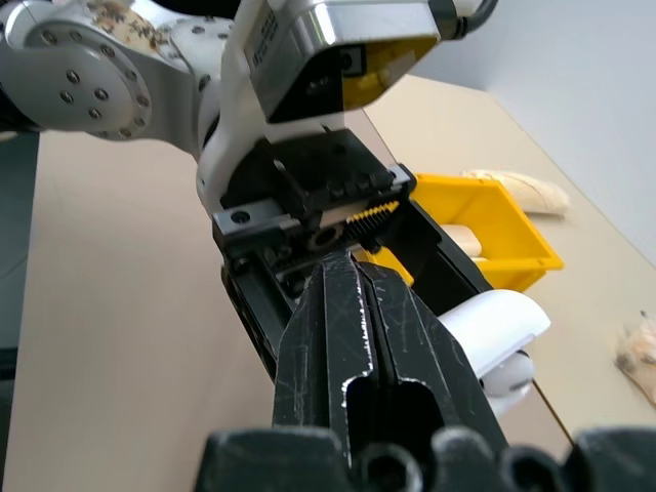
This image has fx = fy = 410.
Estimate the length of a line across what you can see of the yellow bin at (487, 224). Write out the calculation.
Physical size ~ 13.0 cm
Edges: (443, 176), (537, 279)
Size in the image = sqrt((537 - 443)**2 + (279 - 176)**2) = 139 px
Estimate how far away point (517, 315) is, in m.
0.100
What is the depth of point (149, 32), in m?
0.174
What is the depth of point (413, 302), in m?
0.071
